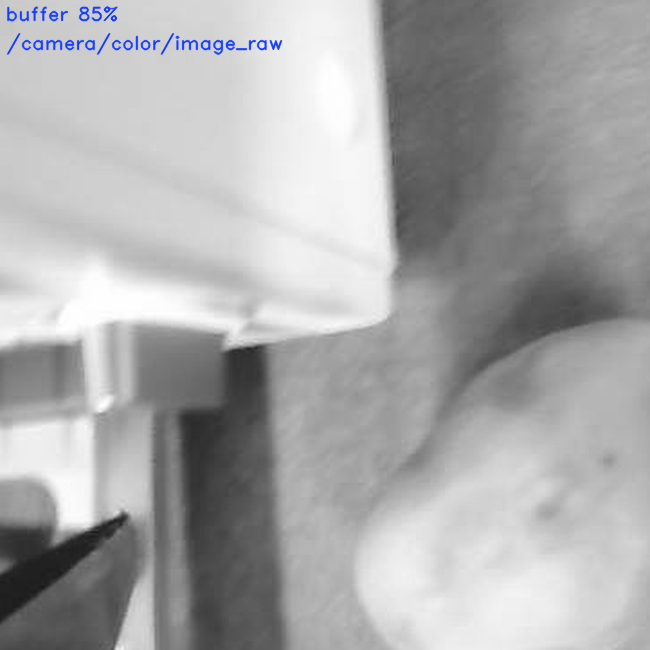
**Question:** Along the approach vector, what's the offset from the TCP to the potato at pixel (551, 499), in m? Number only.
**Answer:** 0.022

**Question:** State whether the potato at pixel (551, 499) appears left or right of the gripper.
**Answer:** right

